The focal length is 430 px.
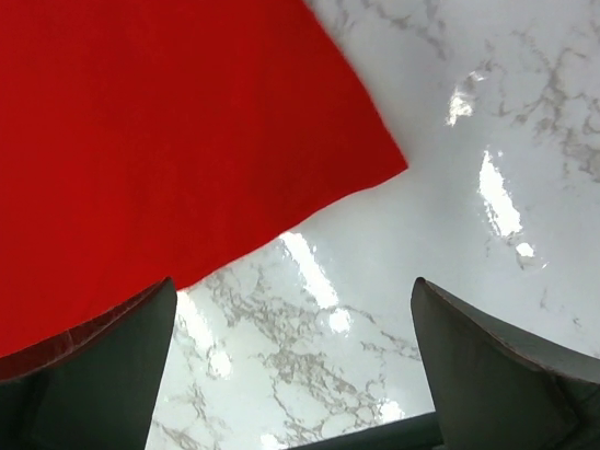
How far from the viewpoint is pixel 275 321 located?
0.215 meters

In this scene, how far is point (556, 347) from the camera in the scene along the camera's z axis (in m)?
0.088

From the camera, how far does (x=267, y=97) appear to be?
179 millimetres

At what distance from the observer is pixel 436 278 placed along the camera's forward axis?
0.620 feet

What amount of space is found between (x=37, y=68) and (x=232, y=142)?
0.099 m

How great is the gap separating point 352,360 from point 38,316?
0.182m

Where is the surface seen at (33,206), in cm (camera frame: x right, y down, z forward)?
(-14.0, -1.0, 22.2)

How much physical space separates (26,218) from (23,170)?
2.7 cm

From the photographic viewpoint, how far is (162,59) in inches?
7.23

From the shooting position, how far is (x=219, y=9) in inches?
6.80

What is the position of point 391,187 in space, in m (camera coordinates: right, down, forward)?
(0.039, -0.016, 0.181)

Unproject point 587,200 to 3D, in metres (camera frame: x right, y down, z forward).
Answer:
(0.112, -0.009, 0.165)

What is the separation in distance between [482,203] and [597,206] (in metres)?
0.042

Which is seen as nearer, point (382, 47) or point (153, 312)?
point (153, 312)

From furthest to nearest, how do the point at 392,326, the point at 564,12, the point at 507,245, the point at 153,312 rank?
the point at 392,326 → the point at 507,245 → the point at 564,12 → the point at 153,312

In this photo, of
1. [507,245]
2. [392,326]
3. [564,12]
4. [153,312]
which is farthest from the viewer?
[392,326]

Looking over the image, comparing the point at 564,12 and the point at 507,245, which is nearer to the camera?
the point at 564,12

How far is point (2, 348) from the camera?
0.262 m

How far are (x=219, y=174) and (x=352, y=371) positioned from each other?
0.383ft

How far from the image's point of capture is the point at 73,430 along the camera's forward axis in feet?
0.265

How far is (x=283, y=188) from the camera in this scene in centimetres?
19.0

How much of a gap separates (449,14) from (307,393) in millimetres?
186

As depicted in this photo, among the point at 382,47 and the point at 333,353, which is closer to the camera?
the point at 382,47
